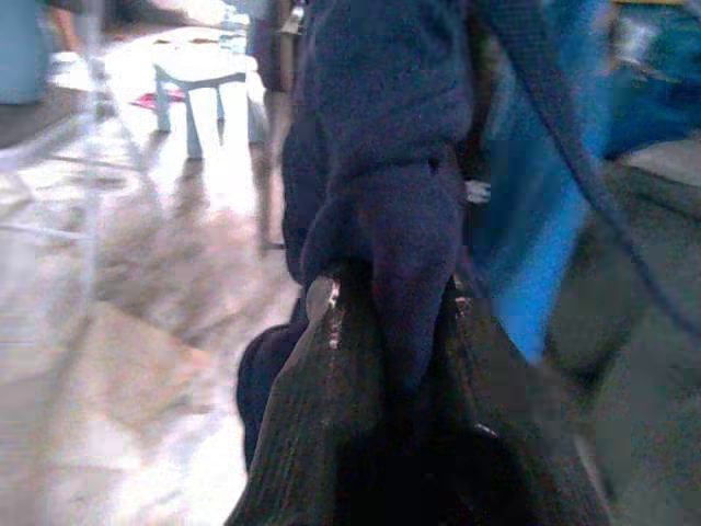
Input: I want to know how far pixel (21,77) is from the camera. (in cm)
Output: 88.3 centimetres
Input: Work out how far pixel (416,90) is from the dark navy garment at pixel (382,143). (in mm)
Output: 11 millimetres
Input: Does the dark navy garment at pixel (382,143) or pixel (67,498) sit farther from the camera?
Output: pixel (67,498)
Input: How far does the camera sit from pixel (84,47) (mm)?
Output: 923 millimetres
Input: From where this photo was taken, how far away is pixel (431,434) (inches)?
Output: 2.4 inches
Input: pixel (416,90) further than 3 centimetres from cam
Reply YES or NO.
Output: YES
